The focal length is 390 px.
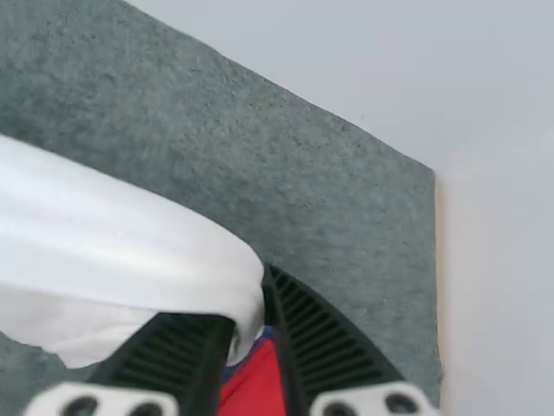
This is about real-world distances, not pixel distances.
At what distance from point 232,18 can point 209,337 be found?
0.41m

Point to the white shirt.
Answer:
(113, 251)

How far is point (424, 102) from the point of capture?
48.8 cm

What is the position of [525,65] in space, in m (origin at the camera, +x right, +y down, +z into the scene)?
(0.260, -0.143, 0.405)

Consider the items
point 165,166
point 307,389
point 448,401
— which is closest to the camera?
point 307,389

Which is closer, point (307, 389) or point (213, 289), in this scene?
point (307, 389)

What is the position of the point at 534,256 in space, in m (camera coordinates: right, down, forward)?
(0.299, 0.060, 0.451)

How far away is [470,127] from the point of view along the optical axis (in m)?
0.51

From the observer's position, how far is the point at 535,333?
16.79 inches

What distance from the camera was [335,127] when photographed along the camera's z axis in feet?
1.77

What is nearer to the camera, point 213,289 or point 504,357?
point 213,289

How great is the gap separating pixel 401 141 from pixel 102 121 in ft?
1.32

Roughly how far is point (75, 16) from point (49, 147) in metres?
0.14

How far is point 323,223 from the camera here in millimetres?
478

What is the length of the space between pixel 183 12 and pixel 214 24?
3.5 centimetres

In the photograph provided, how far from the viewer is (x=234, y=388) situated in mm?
332

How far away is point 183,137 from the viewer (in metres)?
0.41

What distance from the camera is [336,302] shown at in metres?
0.45
